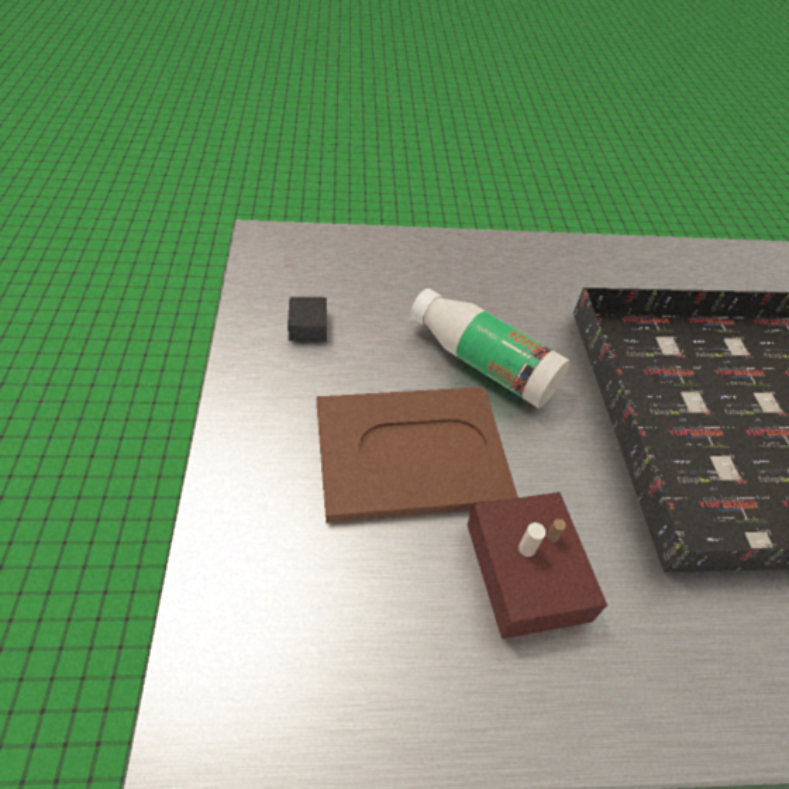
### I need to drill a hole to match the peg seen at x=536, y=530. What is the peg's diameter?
About 0.011 meters.

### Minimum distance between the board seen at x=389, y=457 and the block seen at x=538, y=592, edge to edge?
About 0.008 meters.

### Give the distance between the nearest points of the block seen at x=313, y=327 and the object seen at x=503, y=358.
About 0.074 meters.

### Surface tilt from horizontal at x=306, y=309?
About 0°.

